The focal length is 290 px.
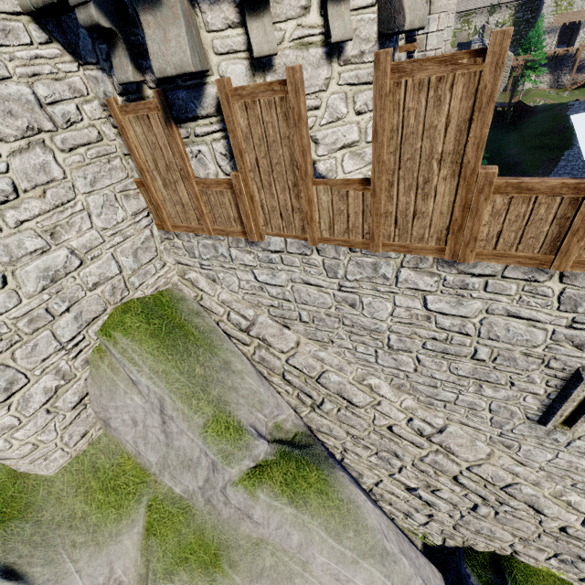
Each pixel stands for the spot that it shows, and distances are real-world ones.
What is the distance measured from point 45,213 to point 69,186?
21.3 inches

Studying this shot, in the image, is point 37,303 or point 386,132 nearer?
point 386,132

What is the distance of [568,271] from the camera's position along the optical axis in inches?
130

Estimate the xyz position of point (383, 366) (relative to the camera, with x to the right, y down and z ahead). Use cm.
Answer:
(178, 146, 571)

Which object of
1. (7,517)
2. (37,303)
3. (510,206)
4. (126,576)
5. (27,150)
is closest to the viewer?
(510,206)

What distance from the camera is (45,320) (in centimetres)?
437

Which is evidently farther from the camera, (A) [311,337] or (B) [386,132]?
(A) [311,337]

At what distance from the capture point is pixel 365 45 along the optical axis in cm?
414

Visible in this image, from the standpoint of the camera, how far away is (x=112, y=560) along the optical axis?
4973 mm

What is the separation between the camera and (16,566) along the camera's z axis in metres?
4.32

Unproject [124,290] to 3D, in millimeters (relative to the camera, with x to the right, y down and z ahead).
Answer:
(-3125, -43, 5449)

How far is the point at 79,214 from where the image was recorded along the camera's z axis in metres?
4.55

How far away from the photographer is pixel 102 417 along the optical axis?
5.26 meters

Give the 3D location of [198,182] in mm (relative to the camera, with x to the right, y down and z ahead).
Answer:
(-1495, -1758, 4668)

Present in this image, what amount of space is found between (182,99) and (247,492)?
603cm

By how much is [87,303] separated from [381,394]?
575cm

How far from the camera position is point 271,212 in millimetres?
4469

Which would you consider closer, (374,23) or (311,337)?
(374,23)

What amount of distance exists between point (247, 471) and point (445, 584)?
7.48m

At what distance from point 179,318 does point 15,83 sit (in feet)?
13.3

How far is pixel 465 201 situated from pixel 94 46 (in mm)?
5229

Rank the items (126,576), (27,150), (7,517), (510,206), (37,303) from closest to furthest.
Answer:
1. (510,206)
2. (27,150)
3. (37,303)
4. (7,517)
5. (126,576)

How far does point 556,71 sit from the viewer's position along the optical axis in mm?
54688
